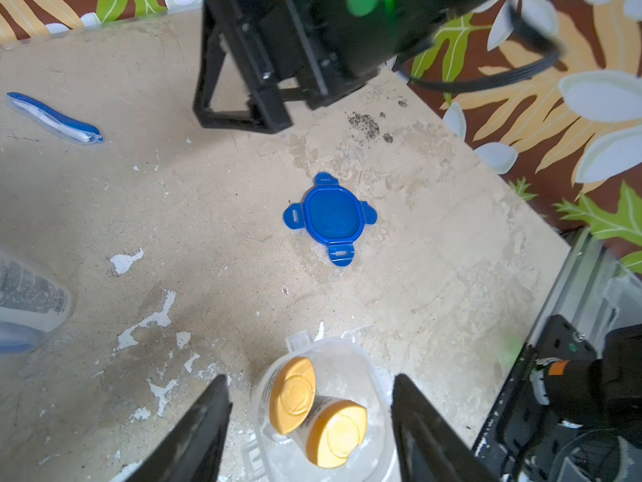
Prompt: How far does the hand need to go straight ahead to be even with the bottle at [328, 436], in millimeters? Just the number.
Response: 30

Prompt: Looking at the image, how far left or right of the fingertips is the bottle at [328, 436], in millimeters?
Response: right by 10

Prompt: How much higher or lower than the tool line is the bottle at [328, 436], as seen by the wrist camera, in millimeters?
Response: down by 80

